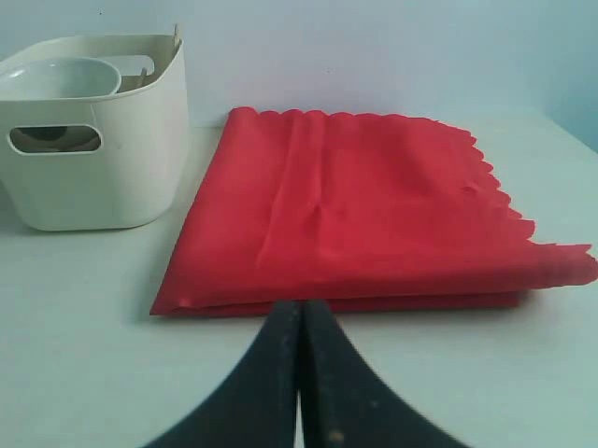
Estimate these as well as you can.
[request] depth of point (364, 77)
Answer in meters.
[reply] 0.667
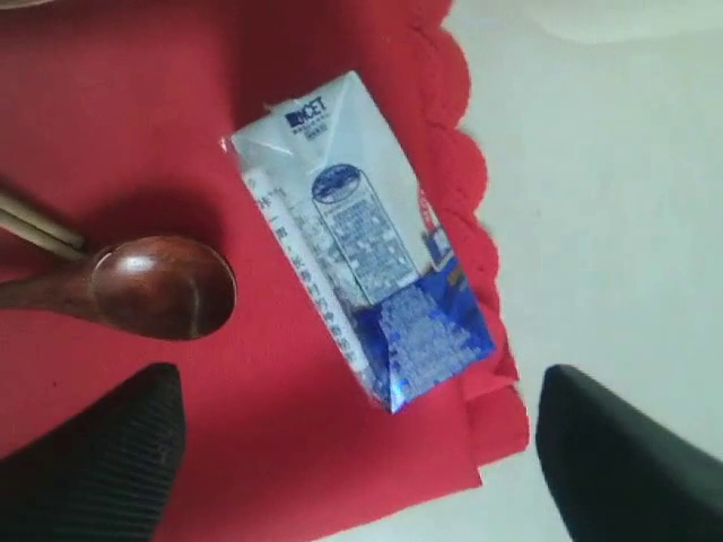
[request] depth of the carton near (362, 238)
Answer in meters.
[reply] 0.168
